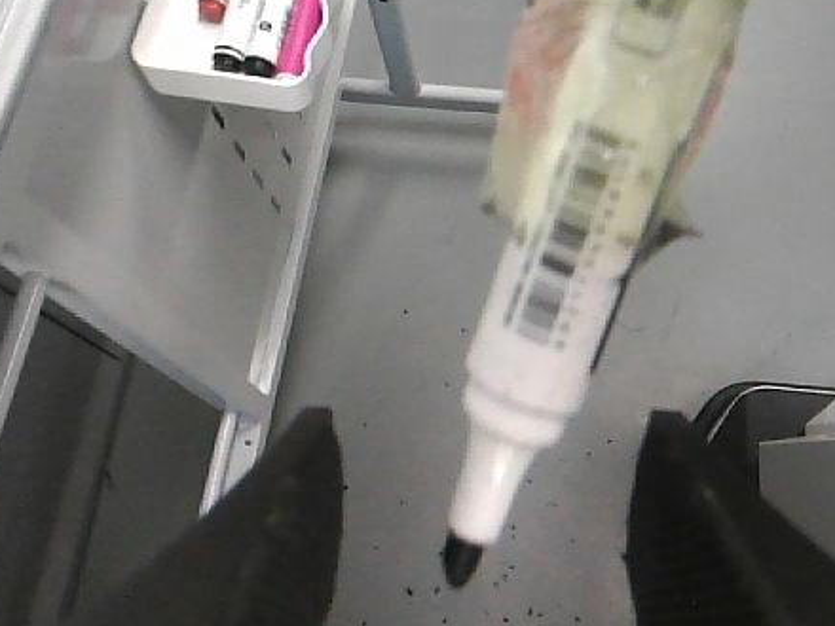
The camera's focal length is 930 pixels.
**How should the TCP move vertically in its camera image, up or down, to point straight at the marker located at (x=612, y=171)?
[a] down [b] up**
b

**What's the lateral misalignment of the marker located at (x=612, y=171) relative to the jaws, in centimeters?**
1.3 cm right.

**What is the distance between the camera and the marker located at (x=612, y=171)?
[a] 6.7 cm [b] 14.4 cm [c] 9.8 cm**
c

